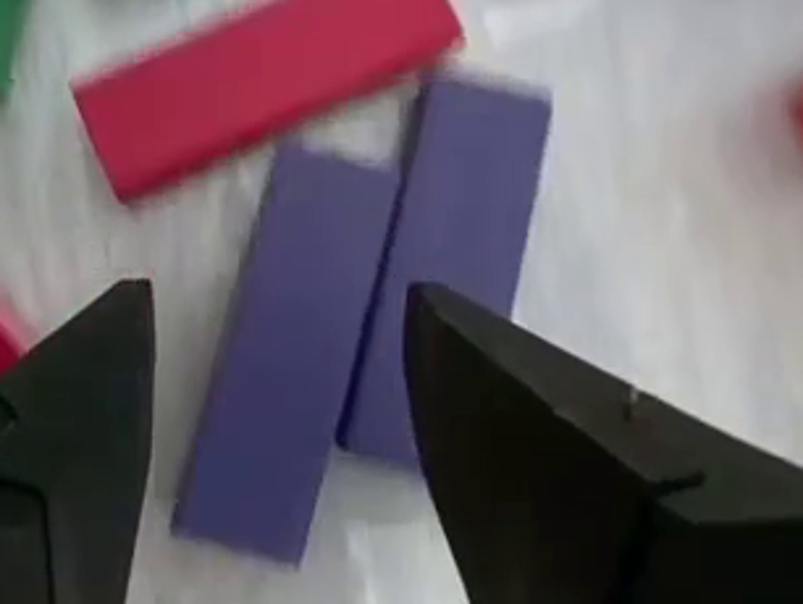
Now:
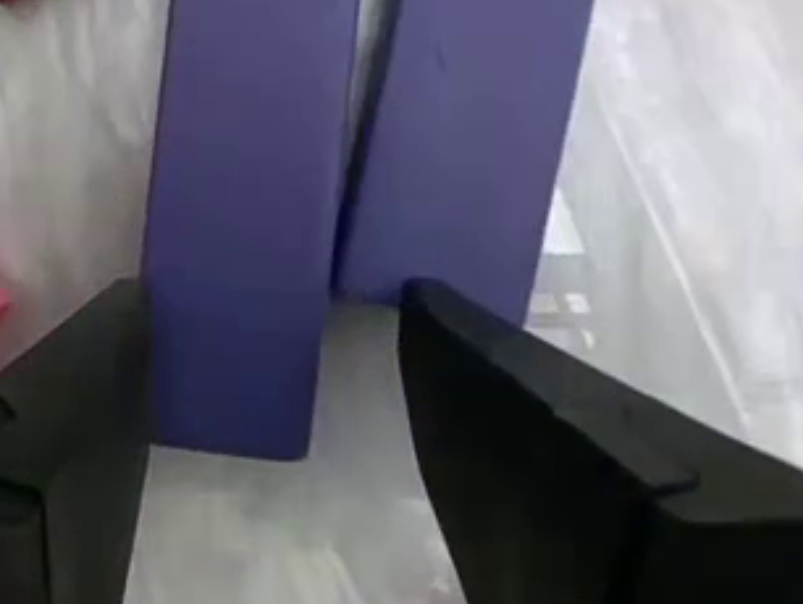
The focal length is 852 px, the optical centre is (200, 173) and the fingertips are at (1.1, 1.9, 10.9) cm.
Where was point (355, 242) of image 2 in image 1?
[359, 407]
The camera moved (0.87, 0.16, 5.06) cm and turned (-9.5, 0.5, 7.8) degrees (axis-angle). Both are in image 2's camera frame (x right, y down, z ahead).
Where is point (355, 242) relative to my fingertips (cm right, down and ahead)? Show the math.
Same point in image 1: (359, 407)
Lens distortion: too large to triangulate
Depth ≈ 11.0 cm
Right of the camera = (x - centre x) · depth / focal length = (355 - 200) · 11.0 / 852 = 2.0 cm
Down from the camera = (y - centre y) · depth / focal length = (242 - 173) · 11.0 / 852 = 0.9 cm
From the fingertips = (right, down, depth) - fingertips = (2.0, 0.9, 11.0) - (1.1, 1.9, 10.9) = (0.9, -1.0, 0.1) cm
Would closing now pinch that exact spot? yes
